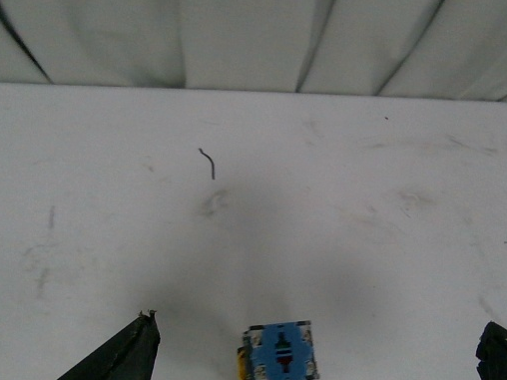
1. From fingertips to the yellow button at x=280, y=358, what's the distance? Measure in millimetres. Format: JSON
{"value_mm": 100}
